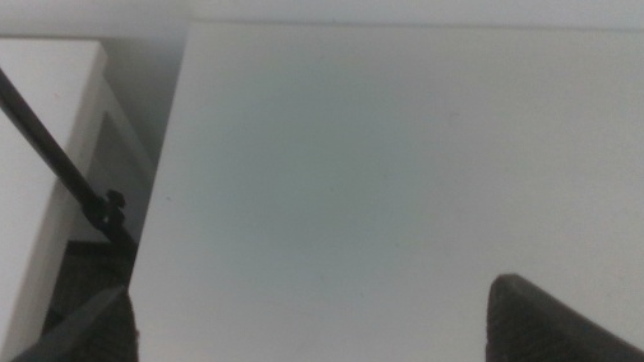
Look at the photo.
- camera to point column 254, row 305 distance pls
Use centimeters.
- It's roughly 48.9 centimeters from the lens.
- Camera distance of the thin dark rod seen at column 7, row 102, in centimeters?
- Approximately 45.4 centimeters.
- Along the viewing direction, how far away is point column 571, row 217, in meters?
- It's about 0.518 meters away.
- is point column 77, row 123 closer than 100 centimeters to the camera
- Yes
